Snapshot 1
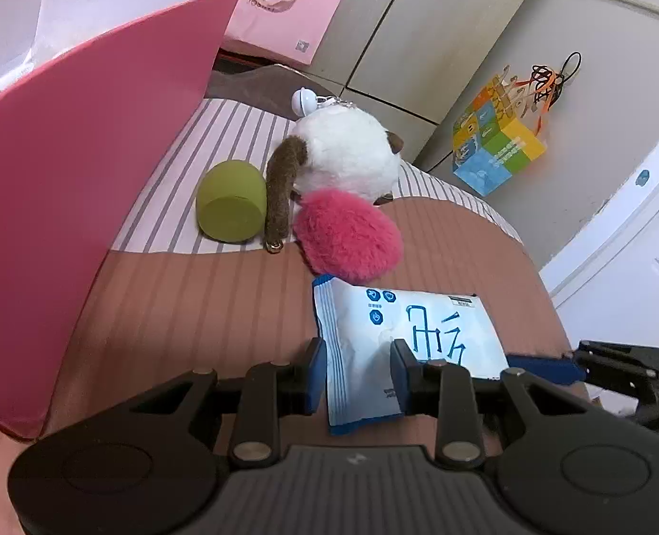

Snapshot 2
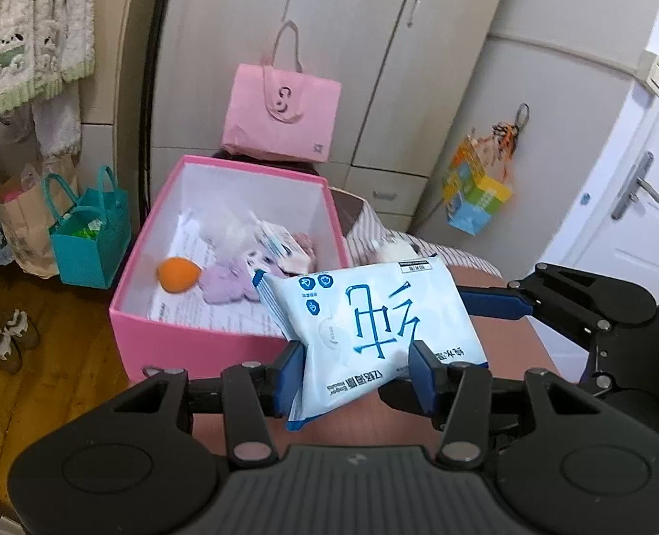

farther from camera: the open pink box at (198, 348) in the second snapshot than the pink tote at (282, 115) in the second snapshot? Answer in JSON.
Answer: {"estimate": false}
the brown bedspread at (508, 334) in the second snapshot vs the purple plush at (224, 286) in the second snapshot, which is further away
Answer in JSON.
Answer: {"estimate": "brown bedspread"}
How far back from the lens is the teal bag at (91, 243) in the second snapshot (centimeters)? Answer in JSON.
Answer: {"estimate_cm": 81.1}
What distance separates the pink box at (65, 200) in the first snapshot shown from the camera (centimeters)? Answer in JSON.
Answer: {"estimate_cm": 8.5}
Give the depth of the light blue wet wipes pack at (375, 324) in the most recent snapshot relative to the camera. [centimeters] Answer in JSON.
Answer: {"estimate_cm": 16.9}
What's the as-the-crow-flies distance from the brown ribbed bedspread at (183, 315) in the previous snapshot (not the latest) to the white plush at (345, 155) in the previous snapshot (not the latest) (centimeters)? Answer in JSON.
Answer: {"estimate_cm": 12.6}
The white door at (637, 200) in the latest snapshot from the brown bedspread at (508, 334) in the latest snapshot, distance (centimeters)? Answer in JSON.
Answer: {"estimate_cm": 62.3}
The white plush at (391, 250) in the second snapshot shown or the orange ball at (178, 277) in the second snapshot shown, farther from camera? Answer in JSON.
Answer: {"estimate": "white plush"}
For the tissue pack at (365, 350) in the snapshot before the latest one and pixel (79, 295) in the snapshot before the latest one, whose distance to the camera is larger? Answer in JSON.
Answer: {"estimate": "tissue pack at (365, 350) in the snapshot before the latest one"}
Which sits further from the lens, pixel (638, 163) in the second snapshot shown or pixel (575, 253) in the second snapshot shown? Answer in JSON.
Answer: {"estimate": "pixel (575, 253) in the second snapshot shown"}
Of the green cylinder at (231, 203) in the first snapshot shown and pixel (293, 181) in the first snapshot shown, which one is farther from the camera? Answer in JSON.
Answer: {"estimate": "pixel (293, 181) in the first snapshot shown"}
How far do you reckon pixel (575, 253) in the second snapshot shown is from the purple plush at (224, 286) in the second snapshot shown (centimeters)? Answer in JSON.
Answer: {"estimate_cm": 89.0}
